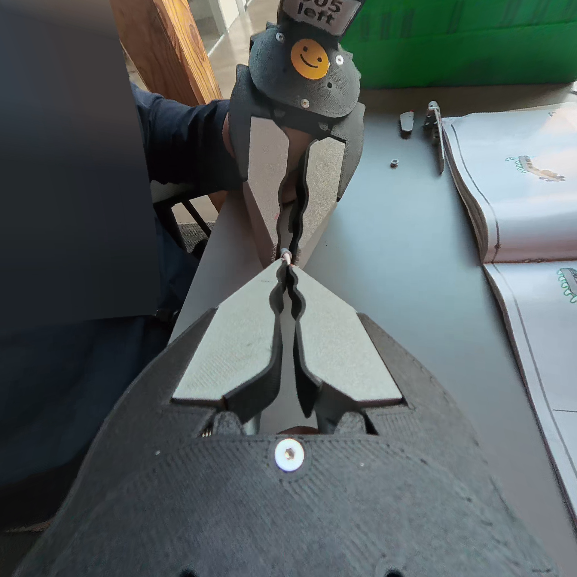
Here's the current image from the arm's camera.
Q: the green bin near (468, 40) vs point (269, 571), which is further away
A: green bin near (468, 40)
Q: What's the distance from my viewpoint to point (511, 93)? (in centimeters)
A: 27.1
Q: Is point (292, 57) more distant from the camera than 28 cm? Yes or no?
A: No
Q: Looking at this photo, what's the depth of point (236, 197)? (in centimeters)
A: 28.2
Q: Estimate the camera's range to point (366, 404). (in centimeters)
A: 6.4
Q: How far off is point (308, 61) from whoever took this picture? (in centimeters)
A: 15.5
